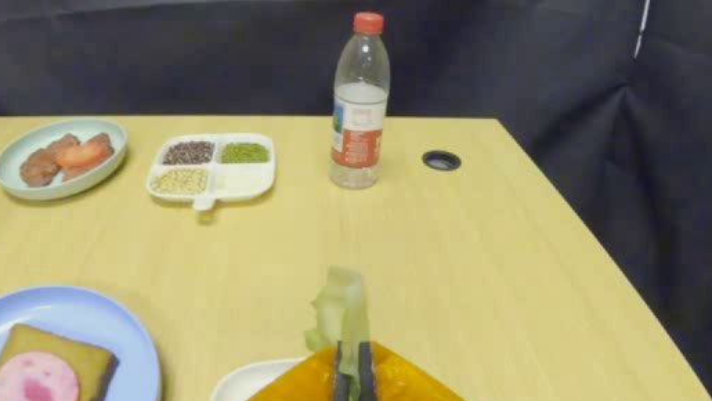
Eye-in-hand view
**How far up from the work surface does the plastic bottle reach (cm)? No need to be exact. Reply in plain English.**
Its top is 23 cm up.

